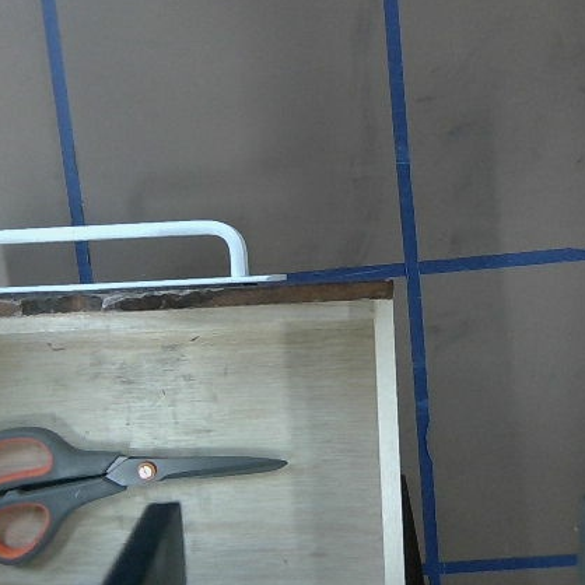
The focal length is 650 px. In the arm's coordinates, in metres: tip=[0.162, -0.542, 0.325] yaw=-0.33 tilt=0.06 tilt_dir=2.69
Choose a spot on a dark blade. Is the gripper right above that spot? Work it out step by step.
Dark blade: pixel (133, 470)
Spot straight below the gripper: (372, 361)
Error right in the picture ≈ -0.140 m
Error up in the picture ≈ -0.073 m
Picture right, in the arm's axes = (cos(yaw), sin(yaw)) = (cos(-0.33), sin(-0.33)) = (0.946, -0.324)
Picture up, in the arm's axes = (-sin(yaw), cos(yaw)) = (0.324, 0.946)
Move = error right × picture right + error up × picture up = -0.140 × (0.946, -0.324) + (-0.073) × (0.324, 0.946) = (-0.156, -0.024) m
New position = tip + move = (0.162, -0.542) + (-0.156, -0.024) = (0.006, -0.566) m
Length of the move = √((-0.156)² + (-0.024)²) = 0.158 m
Lined up (within 0.02 m)? 0.158 ≥ 0.02, so no
